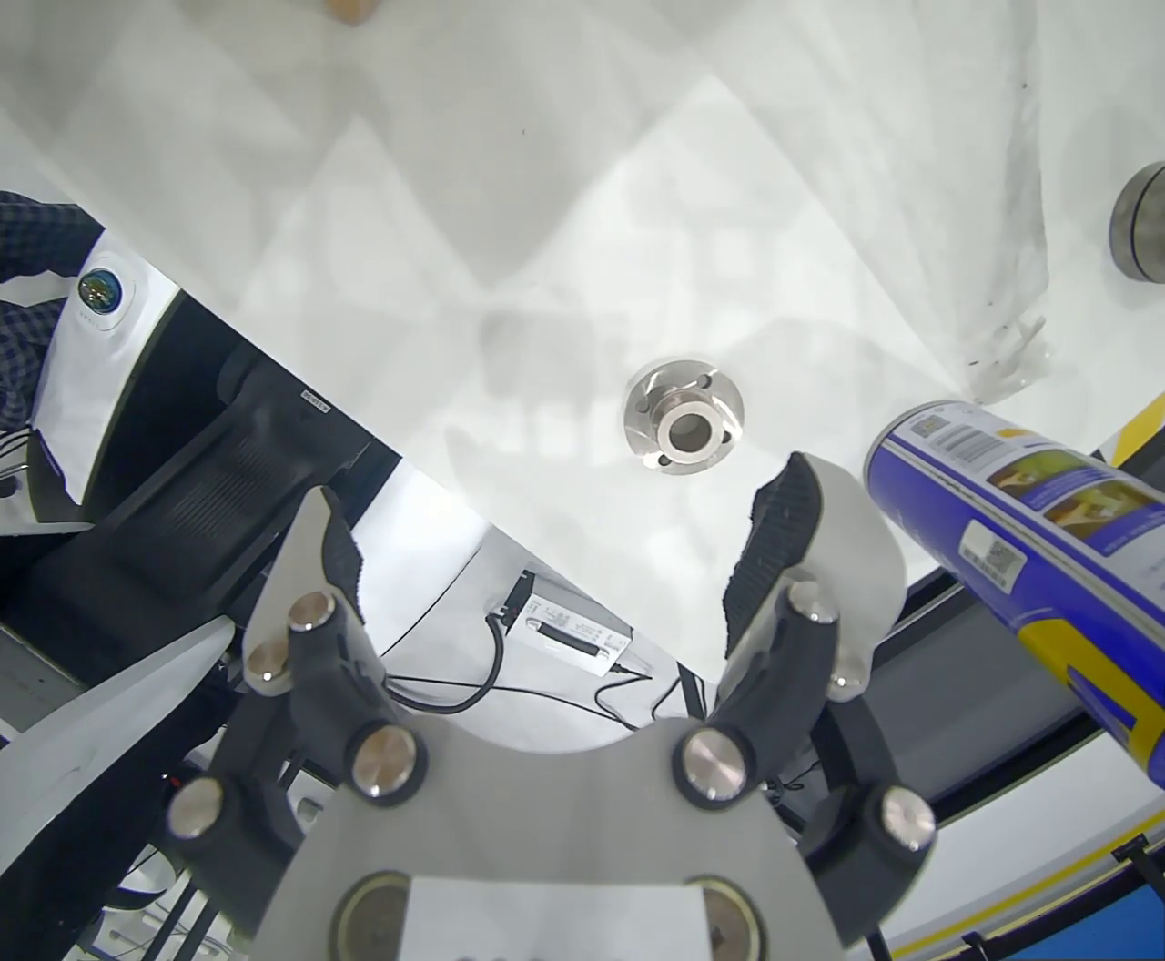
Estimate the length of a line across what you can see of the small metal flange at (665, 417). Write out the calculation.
Physical span ≈ 5.8 cm
Endpoints: (622, 417), (744, 417)
Span in pixels = 744 − 622 = 122 px
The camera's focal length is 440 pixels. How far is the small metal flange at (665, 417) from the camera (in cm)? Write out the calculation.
Depth = focal length × physical span / span in pixels = 440 × 5.8 / 122 = 20.9 cm
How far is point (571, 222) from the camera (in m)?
0.183
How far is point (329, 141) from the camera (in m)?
0.176
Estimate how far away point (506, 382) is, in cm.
21.4
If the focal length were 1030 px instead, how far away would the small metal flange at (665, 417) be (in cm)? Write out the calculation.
Depth = focal length × physical span / span in pixels = 1030 × 5.8 / 122 = 49.0 cm
